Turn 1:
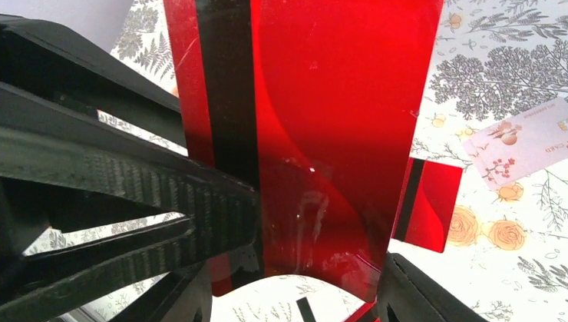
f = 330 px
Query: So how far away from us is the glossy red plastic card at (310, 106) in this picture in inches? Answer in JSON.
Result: {"estimate_in": 2.9}
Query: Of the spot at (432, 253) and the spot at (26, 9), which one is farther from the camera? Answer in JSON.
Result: {"estimate": "spot at (26, 9)"}
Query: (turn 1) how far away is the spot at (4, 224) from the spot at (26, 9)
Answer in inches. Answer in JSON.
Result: {"estimate_in": 24.0}
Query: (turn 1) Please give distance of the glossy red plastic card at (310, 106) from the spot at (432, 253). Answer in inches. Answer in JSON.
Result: {"estimate_in": 11.4}
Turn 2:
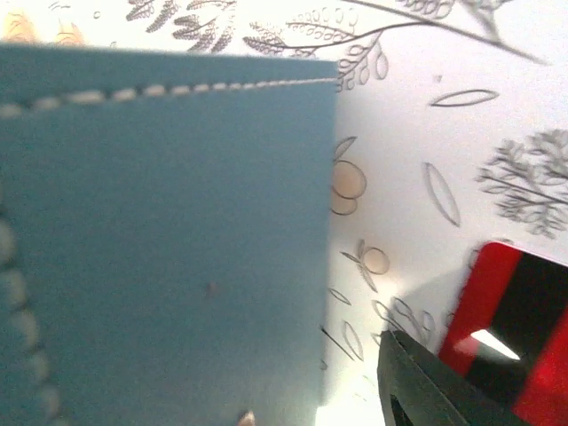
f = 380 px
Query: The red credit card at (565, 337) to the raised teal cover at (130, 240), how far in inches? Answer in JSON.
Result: {"estimate_in": 3.1}
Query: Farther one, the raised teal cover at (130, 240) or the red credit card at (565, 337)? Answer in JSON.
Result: {"estimate": "red credit card"}
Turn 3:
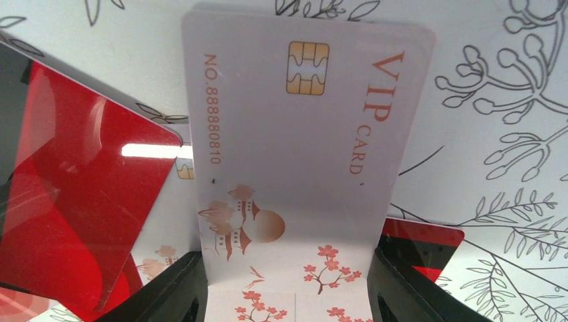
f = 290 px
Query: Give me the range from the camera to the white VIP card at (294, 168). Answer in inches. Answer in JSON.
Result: {"estimate_in": 3.0}
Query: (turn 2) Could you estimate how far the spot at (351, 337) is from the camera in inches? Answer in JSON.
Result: {"estimate_in": 4.1}
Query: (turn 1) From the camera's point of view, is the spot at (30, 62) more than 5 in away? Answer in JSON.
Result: {"estimate": false}
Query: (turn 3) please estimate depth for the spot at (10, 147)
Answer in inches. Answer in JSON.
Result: {"estimate_in": 3.0}
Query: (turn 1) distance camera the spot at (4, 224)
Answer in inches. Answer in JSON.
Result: {"estimate_in": 3.1}
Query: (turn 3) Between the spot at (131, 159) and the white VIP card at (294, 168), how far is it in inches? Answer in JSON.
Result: {"estimate_in": 1.7}
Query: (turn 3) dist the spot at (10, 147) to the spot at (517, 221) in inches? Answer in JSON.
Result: {"estimate_in": 5.8}
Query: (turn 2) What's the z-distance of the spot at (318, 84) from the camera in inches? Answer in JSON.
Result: {"estimate_in": 3.0}
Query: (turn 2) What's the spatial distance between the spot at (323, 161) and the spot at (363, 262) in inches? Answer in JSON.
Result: {"estimate_in": 1.1}
